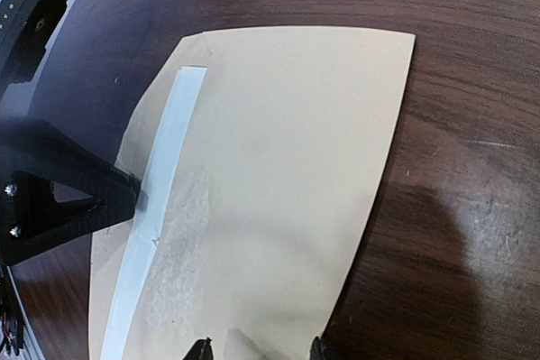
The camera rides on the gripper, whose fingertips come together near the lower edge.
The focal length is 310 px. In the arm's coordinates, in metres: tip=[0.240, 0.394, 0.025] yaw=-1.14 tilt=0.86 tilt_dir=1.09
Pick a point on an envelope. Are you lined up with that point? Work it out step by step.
Envelope: pixel (282, 152)
Spot straight below the gripper: (278, 348)
Gap right in the picture: about 0.004 m
Gap up in the picture: about 0.072 m
Picture right, in the arm's axes = (cos(yaw), sin(yaw)) = (cos(-1.14), sin(-1.14)) = (0.418, -0.909)
Picture up, in the arm's axes = (-sin(yaw), cos(yaw)) = (0.909, 0.418)
Move = gap right * picture right + gap up * picture up = 0.004 * (0.418, -0.909) + 0.072 * (0.909, 0.418) = (0.067, 0.026) m
New position = tip + move = (0.240, 0.394) + (0.067, 0.026) = (0.307, 0.420) m
Length of the move = sqrt(0.067^2 + 0.026^2) = 0.072 m
Lined up (within 0.02 m)? 0.072 >= 0.02, so no
